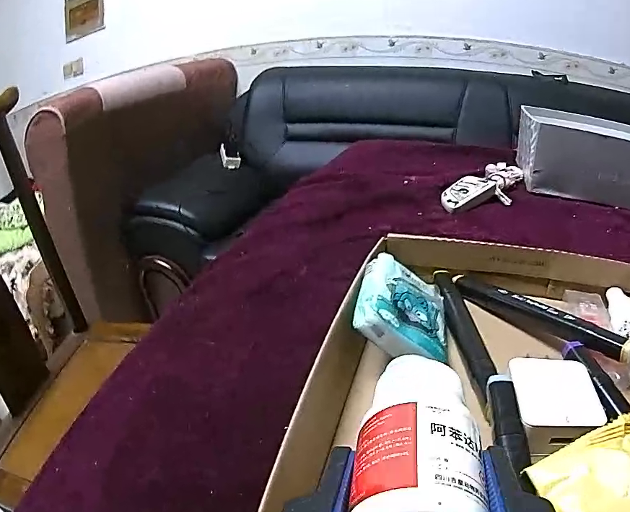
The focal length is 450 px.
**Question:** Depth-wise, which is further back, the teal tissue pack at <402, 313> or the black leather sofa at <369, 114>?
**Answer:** The black leather sofa, it's more distant.

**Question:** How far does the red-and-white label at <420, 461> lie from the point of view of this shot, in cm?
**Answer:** It's roughly 8.7 centimeters from the lens.

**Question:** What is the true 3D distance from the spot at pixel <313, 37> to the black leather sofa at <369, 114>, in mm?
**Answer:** It's about 505 millimeters.

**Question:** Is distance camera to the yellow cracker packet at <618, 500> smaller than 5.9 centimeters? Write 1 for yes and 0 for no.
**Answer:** 0

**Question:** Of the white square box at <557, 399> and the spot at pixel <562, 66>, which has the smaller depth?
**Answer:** Looks like the white square box at <557, 399>.

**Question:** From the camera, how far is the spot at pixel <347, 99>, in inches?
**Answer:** I'd say 60.3 inches.

